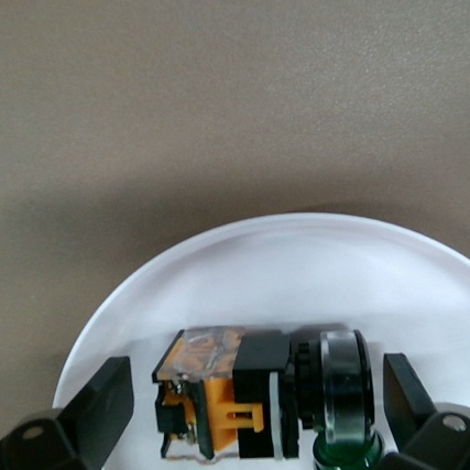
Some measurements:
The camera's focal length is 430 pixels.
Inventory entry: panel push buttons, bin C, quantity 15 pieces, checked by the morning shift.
1. I'm trying to aim at the green-topped switch located at [347, 454] — tell me the sideways and up/down shift. Report lengths in cm. Tell me briefly.
Adjust 3.2 centimetres to the right and 2.3 centimetres down.
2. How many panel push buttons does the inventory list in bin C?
The inventory lists 15 pieces in bin C.
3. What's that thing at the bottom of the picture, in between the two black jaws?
It looks like a push-button switch with a green cap and a black and orange body.
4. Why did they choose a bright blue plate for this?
The plate is white, not blue.
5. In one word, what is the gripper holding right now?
Nothing
6. How far must the arm move sideways so the gripper is aligned with the orange switch located at [233, 393] in cm? Tell me briefly.
Approximately 0.5 centimetres to the left.
7. Estimate how far the small white plate located at [371, 261] sits to the left or right of the gripper tips. Report lengths in cm. Tell me briefly.
About 4.1 centimetres to the right.
